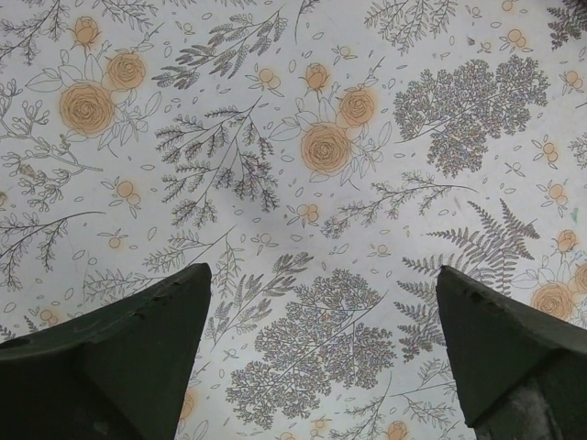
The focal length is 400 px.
### For this image, is point x=56, y=180 less than 5 in away from the camera? Return a boolean.
false

### Depth reading at point x=449, y=196? A rough figure will do.
12 in from the camera.

### depth of point x=509, y=160
A rough figure will do.
12 in from the camera.

### Point x=160, y=82 is how far from point x=69, y=182? A rough figure will do.
~4 in

### What depth does the camera see point x=158, y=216 at? A rough figure will do.
12 in, roughly.

